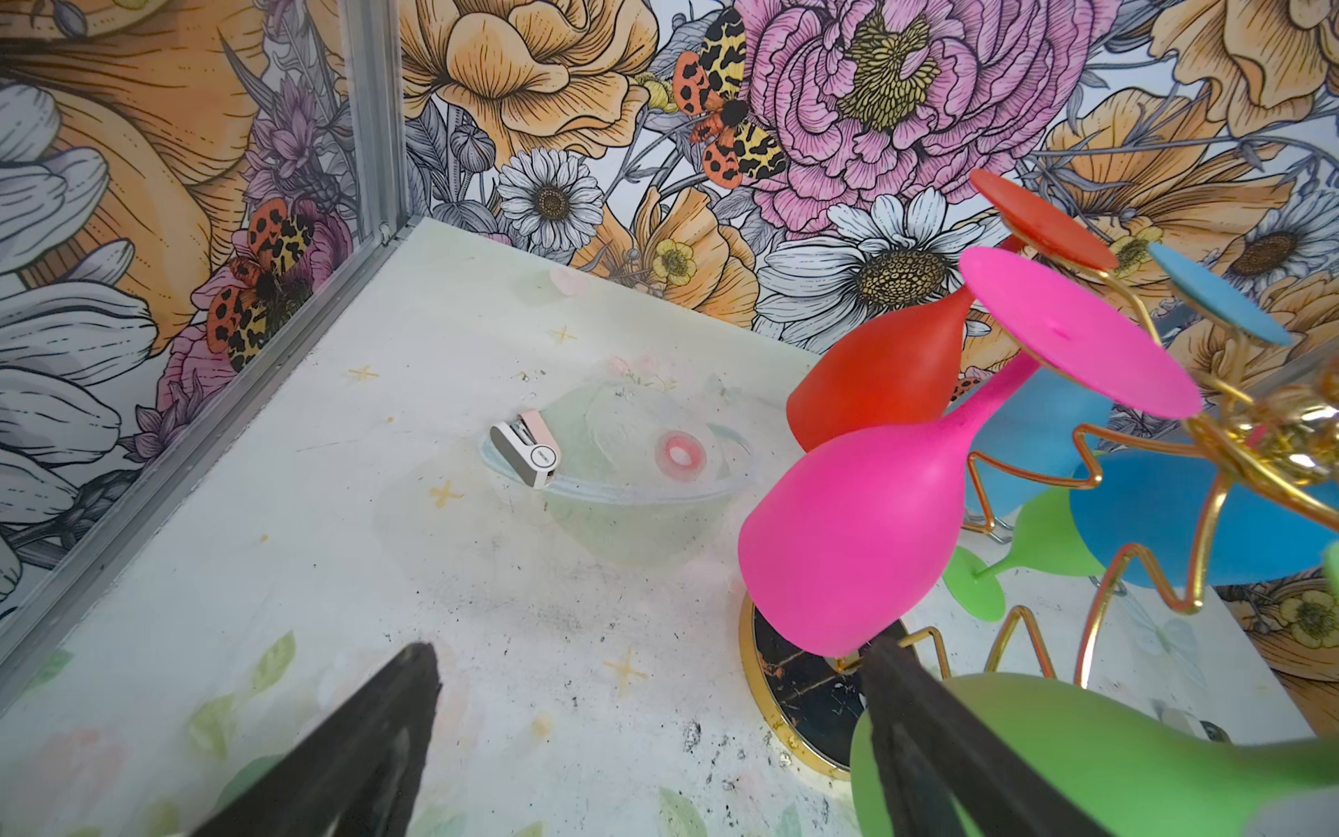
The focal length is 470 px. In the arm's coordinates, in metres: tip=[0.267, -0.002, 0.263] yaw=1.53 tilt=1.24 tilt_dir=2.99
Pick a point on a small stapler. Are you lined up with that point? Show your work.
Small stapler: at (523, 437)
Where the gripper would land if lowered straight down: (513, 810)
Error right in the image ≈ -0.038 m (as if seen from straight overhead; perspective puts the point's pixel right of the landing spot)
Error up in the image ≈ 0.226 m
Image right, in the arm's axes = (cos(yaw), sin(yaw)) = (cos(1.53), sin(1.53)) = (0.041, 0.999)
Image up, in the arm's axes = (-sin(yaw), cos(yaw)) = (-0.999, 0.041)
Move = error right × image right + error up × image up = -0.038 × (0.041, 0.999) + 0.226 × (-0.999, 0.041) = (-0.227, -0.029) m
New position = tip + move = (0.267, -0.002) + (-0.227, -0.029) = (0.040, -0.031) m
Length of the move = √((-0.227)² + (-0.029)²) = 0.229 m
Lined up (within 0.02 m)? 0.229 ≥ 0.02, so no
